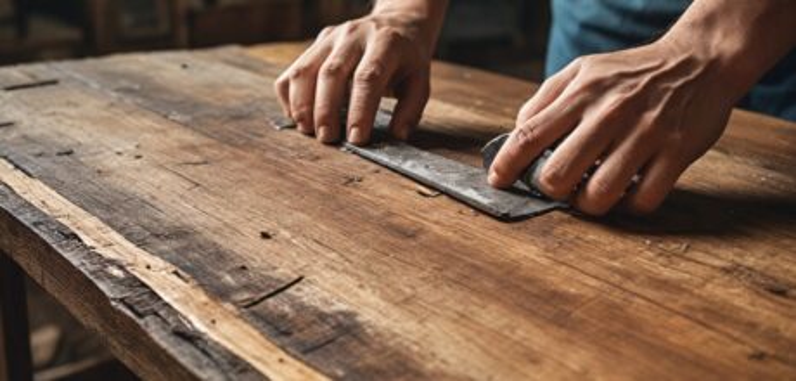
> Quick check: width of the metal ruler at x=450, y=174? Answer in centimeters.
5 cm
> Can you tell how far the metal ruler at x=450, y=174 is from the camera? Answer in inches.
35 in
